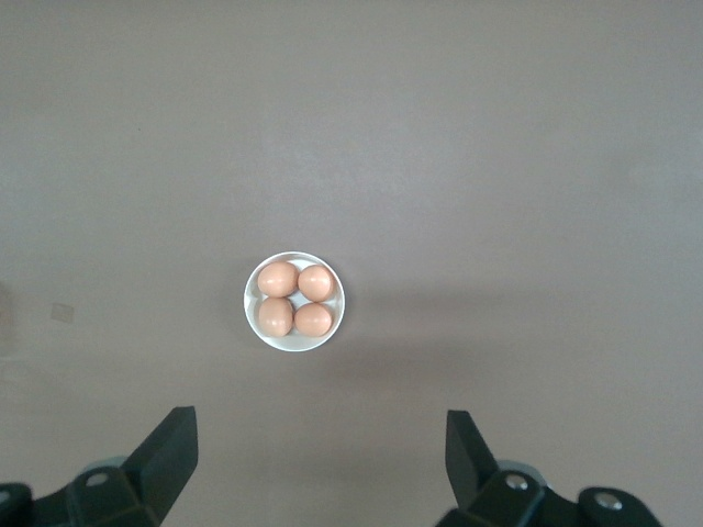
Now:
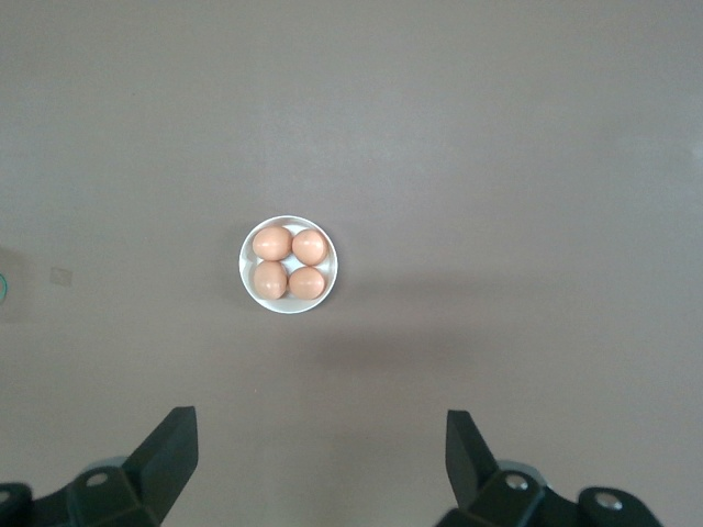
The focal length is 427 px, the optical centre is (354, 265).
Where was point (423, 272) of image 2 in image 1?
[432, 307]
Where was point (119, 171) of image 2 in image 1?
[123, 206]
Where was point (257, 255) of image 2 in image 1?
[262, 291]
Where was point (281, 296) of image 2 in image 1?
[287, 334]
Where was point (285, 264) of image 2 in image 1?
[290, 299]
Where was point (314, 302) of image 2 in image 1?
[320, 340]
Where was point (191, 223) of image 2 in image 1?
[195, 258]
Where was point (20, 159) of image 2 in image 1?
[24, 195]
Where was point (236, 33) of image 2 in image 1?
[242, 68]
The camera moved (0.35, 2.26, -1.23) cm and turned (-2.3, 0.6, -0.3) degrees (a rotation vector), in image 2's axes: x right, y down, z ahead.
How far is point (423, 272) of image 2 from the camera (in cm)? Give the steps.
In image 1: (432, 307)
Lens distortion: small
Without the rotation = (432, 307) rotated by (2.3, -0.6, 0.3) degrees = (427, 290)
Parallax in y = 290 - 272 = 18 px
Pixels from centre = 290 - 265 = 25 px
Depth = (focal length * move down - pixels from centre * move ahead) / parallax = (427 * 2.26 - 25 * (-1.23)) / 18 = (965.02 - (-30.75)) / 18 = 995.77 / 18 = 55.3 cm
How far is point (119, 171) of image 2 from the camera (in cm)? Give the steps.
In image 1: (123, 206)
Lens distortion: small
Without the rotation = (123, 206) rotated by (2.3, -0.6, 0.3) degrees = (116, 187)
Parallax in y = 187 - 171 = 16 px
Pixels from centre = 187 - 265 = -78 px
Depth = (focal length * move down - pixels from centre * move ahead) / parallax = (427 * 2.26 - (-78) * (-1.23)) / 16 = (965.02 - 95.94) / 16 = 869.08 / 16 = 54.3 cm
